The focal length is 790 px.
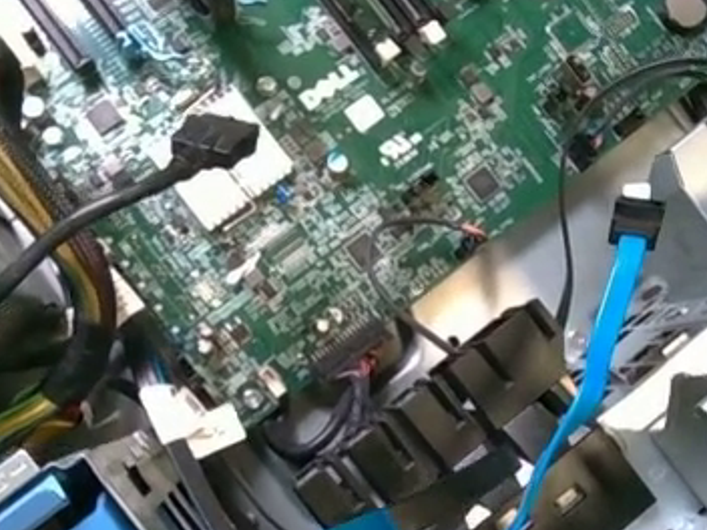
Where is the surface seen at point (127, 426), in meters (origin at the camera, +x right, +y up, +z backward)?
(-0.081, -0.058, -0.276)

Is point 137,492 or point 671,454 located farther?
point 671,454

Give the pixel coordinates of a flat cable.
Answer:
[595, 378]

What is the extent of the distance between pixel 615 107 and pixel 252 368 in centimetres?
17.8

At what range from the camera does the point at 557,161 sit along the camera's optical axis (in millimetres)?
343

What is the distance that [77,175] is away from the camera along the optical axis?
31.8 cm

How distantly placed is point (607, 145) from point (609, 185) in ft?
0.065

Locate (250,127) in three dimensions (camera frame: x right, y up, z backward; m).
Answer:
(-0.034, 0.044, -0.260)

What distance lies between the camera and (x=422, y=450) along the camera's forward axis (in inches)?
9.80

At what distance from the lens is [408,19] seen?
32.8 centimetres

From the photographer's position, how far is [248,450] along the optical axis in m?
0.320

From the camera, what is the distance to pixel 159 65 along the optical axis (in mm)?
328

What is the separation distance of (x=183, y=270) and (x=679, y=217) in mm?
185

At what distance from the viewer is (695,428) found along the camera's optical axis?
0.708 feet

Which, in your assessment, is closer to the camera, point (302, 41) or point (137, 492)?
point (137, 492)

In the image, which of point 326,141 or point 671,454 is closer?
point 671,454

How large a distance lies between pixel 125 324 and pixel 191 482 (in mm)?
58

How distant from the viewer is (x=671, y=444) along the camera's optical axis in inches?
9.36
